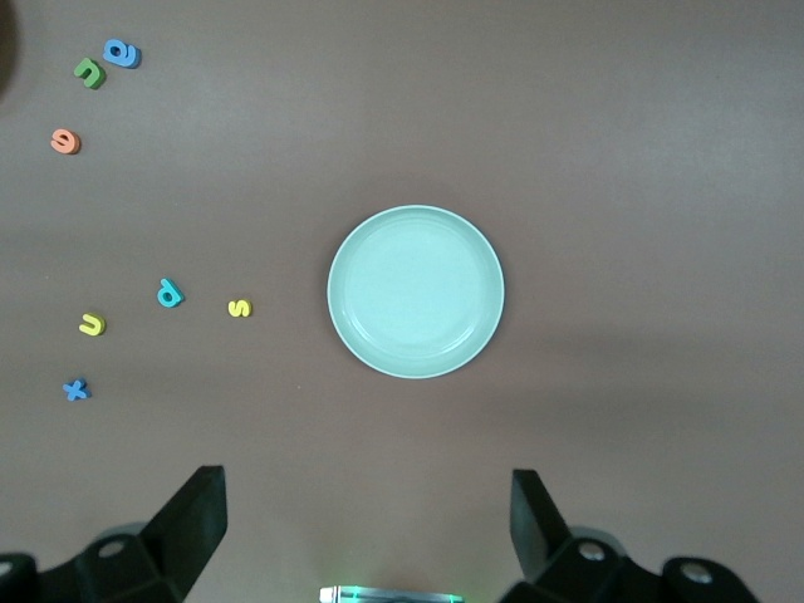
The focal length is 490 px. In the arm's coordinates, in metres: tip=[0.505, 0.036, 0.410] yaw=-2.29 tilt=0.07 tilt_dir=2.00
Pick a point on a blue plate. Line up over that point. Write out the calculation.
Blue plate: pixel (415, 288)
Where the gripper would land: (402, 291)
Offset right in the image ≈ 0.015 m
Offset up in the image ≈ 0.004 m
Image right, in the arm's axes = (cos(yaw), sin(yaw)) = (cos(-2.29), sin(-2.29)) = (-0.659, -0.752)
Image up, in the arm's axes = (-sin(yaw), cos(yaw)) = (0.752, -0.659)
Move = offset right × image right + offset up × image up = 0.015 × (-0.659, -0.752) + 0.004 × (0.752, -0.659) = (-0.007, -0.014) m
New position = tip + move = (0.505, 0.036) + (-0.007, -0.014) = (0.498, 0.022) m
Length of the move = √((-0.007)² + (-0.014)²) = 0.016 m
Lined up already (within 0.02 m)? 0.016 < 0.02, so yes
